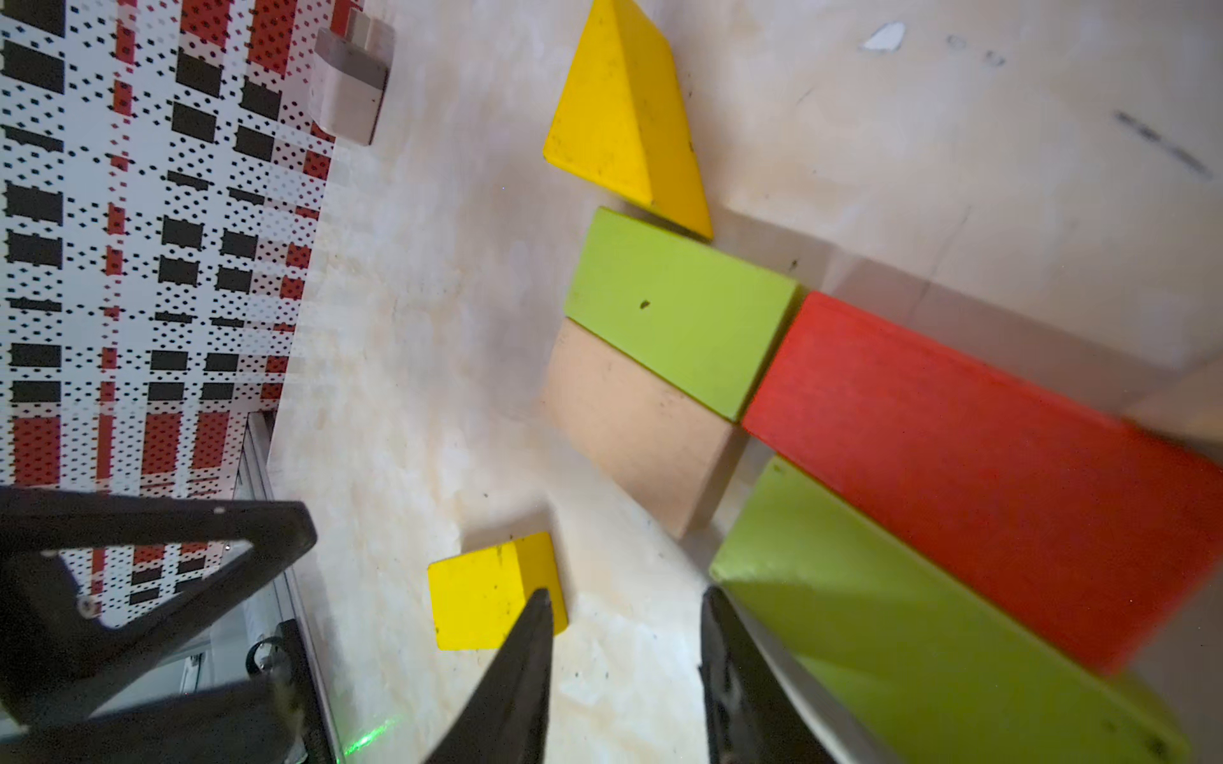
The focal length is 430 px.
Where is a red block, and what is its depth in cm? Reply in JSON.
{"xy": [1064, 510], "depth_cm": 6.0}
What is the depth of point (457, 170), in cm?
19.4
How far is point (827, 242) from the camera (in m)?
0.094
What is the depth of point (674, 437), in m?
0.101
